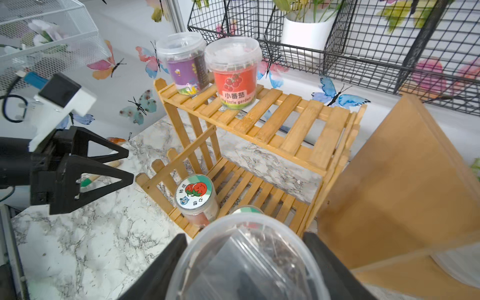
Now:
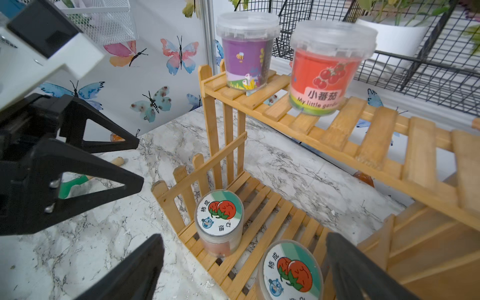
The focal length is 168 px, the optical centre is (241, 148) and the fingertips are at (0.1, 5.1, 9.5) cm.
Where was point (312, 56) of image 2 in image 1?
[215, 71]
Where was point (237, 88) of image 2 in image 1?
[183, 94]
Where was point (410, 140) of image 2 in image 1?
[298, 118]
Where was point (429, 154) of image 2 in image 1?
[304, 127]
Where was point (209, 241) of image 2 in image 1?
[187, 214]
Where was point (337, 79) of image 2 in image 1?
[238, 83]
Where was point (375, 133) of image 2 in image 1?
[274, 117]
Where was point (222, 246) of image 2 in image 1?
[200, 218]
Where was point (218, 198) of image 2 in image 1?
[193, 181]
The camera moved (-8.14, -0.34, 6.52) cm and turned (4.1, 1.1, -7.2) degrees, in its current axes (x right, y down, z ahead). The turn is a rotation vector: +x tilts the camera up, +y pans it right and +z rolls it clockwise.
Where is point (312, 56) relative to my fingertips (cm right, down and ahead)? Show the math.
Match in image 1: (215, 71)
Lens distortion: small
Without the rotation = (215, 71) rotated by (-4.1, -1.1, 7.2) degrees = (221, 82)
Parallax in x = 221 − 312 = -91 px
Pixels from centre = 221 − 241 = -20 px
Depth = (focal length × move right − pixels from centre × move ahead) ÷ parallax = (168 × (-8.14) − (-20) × 6.52) ÷ (-91) = (-1367.52 − (-130.4)) ÷ (-91) = -1237.12 ÷ (-91) = 13.6 cm
Right of the camera ≈ 5.8 cm
Down from the camera ≈ -7.0 cm
From the fingertips = (right, down, depth) − fingertips = (5.8, -7.0, 13.6) − (0.1, 5.1, 9.5) = (5.7, -12.1, 4.1) cm
Between the fingers? no
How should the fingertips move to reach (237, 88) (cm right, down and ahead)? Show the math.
Match in image 1: (183, 94)
Lens distortion: small
Without the rotation = (183, 94) rotated by (-4.1, -1.1, 7.2) degrees = (187, 100)
Parallax in x = 187 − 237 = -50 px
Pixels from centre = 187 − 241 = -54 px
Depth = (focal length × move right − pixels from centre × move ahead) ÷ parallax = (168 × (-8.14) − (-54) × 6.52) ÷ (-50) = (-1367.52 − (-352.08)) ÷ (-50) = -1015.44 ÷ (-50) = 20.3 cm
Right of the camera ≈ -0.5 cm
Down from the camera ≈ -6.9 cm
From the fingertips = (right, down, depth) − fingertips = (-0.5, -6.9, 20.3) − (0.1, 5.1, 9.5) = (-0.6, -12.0, 10.8) cm
Between the fingers? no
